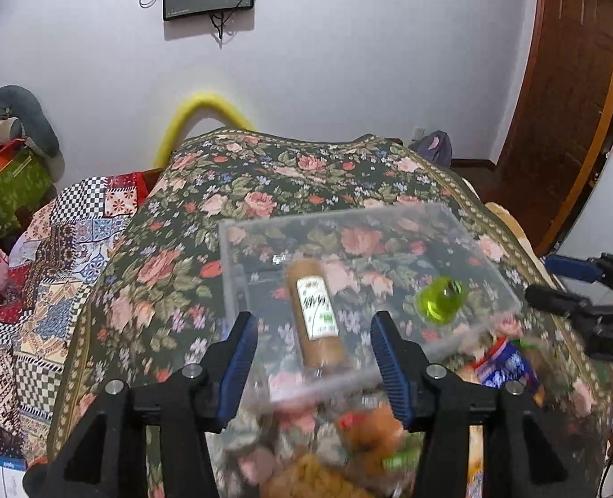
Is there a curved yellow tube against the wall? Yes, a curved yellow tube is by the wall at the back.
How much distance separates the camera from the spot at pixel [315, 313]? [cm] approximately 22.9 cm
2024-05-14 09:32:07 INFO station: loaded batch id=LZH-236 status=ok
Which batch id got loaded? LZH-236
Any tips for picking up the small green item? Grip it gently, it may squash.
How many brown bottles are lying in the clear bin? There is one brown bottle in the clear bin.
